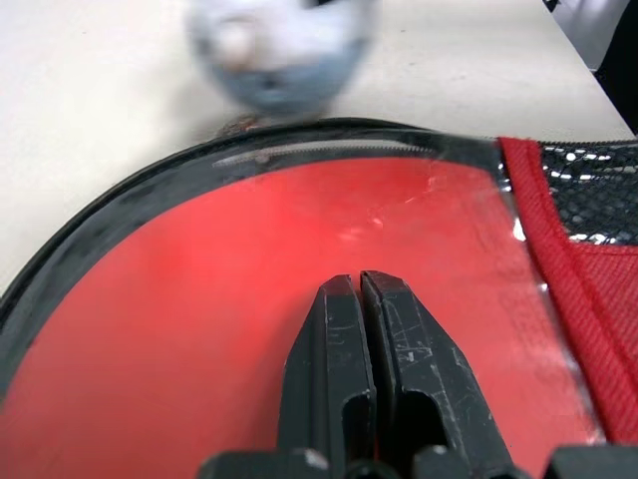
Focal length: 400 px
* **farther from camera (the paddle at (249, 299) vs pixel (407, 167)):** Pixel (407, 167)
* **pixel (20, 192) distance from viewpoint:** 17.0 cm
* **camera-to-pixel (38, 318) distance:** 10.9 cm
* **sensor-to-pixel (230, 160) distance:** 14.0 cm
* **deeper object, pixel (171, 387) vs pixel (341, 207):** Pixel (341, 207)
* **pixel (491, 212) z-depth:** 12.1 cm
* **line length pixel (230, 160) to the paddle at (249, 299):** 5.7 cm
